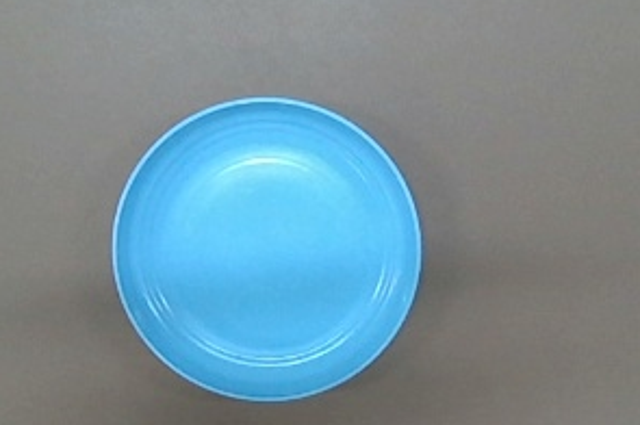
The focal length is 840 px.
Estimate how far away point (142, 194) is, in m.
0.54
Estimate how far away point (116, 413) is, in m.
0.58
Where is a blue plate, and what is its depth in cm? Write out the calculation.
Position in the image: (265, 220)
Opposite edges: (113, 249), (419, 249)
Span in the image = 419 - 113 = 306 px
Actual span: about 19.6 cm
Distance = focal length * actual span / span in the image = 840 * 19.6 / 306 = 53.8 cm
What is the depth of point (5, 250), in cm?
55.7
